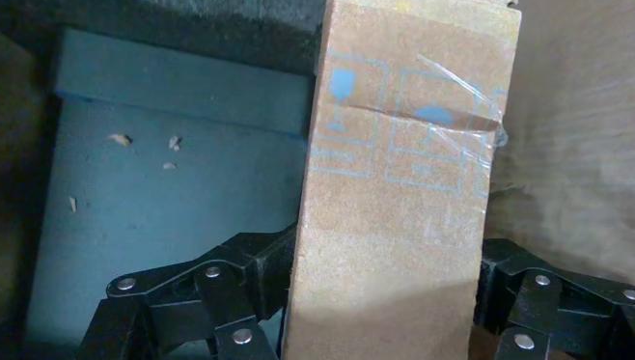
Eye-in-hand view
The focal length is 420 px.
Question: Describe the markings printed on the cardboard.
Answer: Faded light blue outlined panels with symbols.

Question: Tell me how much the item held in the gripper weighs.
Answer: Can't tell from the photo.

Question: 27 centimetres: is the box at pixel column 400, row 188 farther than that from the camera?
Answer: No.

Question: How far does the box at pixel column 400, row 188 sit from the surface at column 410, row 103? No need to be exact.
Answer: ~2 centimetres.

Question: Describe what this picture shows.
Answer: A black robotic gripper holds a long brown cardboard box with faded blue printing, beside a dark blue-grey surface with a few small pale scraps on it.

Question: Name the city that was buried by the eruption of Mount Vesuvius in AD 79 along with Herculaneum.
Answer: Pompeii was buried along with Herculaneum.

